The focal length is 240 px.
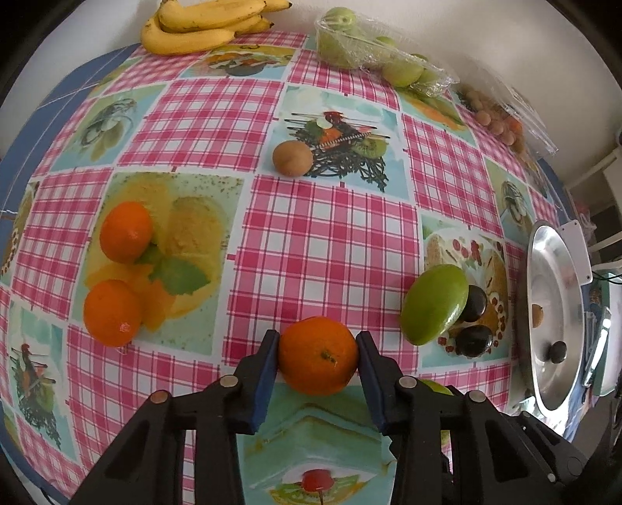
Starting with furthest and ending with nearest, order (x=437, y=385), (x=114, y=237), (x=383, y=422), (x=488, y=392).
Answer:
(x=488, y=392) > (x=437, y=385) > (x=114, y=237) > (x=383, y=422)

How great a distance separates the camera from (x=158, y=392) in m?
0.07

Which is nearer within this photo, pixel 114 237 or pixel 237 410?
pixel 237 410

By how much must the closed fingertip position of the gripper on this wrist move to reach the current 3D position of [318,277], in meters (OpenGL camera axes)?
(0.002, 0.032, -0.010)

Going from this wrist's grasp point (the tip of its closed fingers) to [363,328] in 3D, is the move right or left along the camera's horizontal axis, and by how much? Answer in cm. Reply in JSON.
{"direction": "right", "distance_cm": 2.9}

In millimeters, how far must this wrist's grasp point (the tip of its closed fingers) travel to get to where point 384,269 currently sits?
62

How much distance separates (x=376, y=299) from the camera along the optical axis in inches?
5.72

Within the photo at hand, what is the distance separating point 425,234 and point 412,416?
0.455 feet

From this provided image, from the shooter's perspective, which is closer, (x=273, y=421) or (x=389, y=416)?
(x=389, y=416)

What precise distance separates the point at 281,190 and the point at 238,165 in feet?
0.12

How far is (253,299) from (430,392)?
10.0cm

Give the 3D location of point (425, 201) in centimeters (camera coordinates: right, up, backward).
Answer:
(9.0, 5.9, -17.4)

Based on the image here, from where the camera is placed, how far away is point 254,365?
89 millimetres

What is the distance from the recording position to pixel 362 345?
106 mm

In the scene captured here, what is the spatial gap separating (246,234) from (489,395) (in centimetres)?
23.0

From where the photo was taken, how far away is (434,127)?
20.8 centimetres

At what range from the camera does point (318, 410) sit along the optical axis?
0.396 ft

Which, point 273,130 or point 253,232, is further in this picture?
point 273,130

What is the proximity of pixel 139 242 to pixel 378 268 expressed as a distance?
5.72 inches

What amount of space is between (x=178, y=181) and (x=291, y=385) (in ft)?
0.48

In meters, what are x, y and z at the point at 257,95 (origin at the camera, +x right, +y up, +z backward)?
(-0.053, 0.161, -0.169)

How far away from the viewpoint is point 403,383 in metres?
0.07

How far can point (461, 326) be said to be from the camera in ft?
0.51

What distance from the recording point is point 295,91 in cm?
17.8

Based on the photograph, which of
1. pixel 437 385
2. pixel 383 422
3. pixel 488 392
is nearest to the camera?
pixel 383 422

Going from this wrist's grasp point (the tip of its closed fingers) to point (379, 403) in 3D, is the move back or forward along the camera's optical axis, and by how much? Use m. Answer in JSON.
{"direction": "back", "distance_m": 0.059}

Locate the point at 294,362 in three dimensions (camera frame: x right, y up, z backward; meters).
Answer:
(-0.009, -0.039, -0.100)
